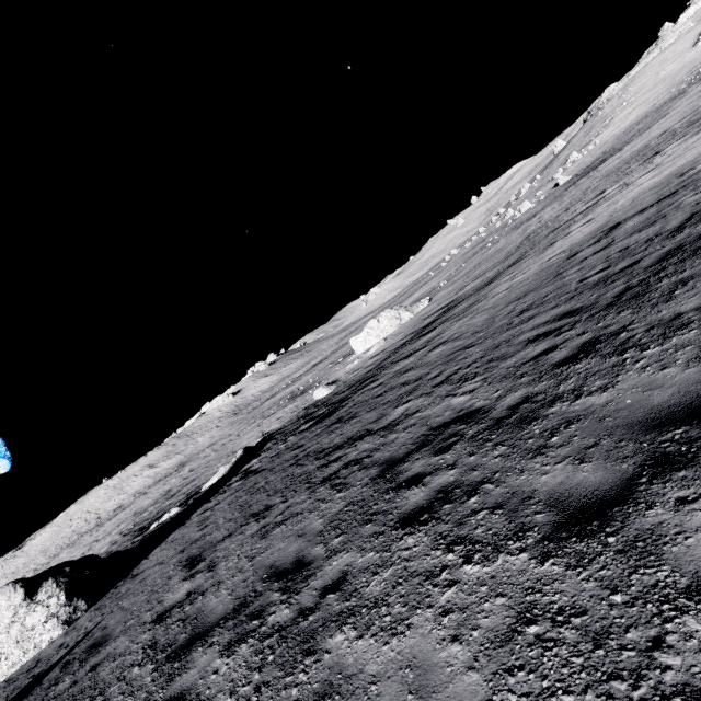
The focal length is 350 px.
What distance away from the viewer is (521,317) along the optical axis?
11219 mm

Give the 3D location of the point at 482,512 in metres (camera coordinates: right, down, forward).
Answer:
(1.53, 1.87, 4.05)

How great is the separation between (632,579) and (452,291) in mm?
31292

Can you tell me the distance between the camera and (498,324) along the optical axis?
40.1ft

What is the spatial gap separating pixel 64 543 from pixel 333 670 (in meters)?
76.7

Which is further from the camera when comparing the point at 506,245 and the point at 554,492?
the point at 506,245

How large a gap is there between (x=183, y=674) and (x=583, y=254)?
16.2 metres

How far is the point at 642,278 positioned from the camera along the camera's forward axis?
25.4ft

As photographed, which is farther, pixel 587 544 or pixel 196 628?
pixel 196 628

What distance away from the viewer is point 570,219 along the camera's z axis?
74.4 ft

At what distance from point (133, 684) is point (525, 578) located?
6.01m

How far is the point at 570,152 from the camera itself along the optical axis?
71938 millimetres

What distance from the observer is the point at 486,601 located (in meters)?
2.98

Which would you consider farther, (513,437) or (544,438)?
(513,437)

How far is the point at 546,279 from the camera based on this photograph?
13.7 m

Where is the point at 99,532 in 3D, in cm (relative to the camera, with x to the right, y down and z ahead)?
(-3389, 2458, 4725)

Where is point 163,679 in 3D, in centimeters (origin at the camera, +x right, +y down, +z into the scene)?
(-256, 452, 481)

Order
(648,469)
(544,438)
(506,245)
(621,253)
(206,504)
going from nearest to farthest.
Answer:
(648,469), (544,438), (621,253), (206,504), (506,245)

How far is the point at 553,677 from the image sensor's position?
223 centimetres

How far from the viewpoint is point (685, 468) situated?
3.01m

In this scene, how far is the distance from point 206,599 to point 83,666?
3.24 metres

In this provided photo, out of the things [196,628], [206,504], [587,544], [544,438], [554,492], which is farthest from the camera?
[206,504]

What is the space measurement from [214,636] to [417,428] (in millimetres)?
5156
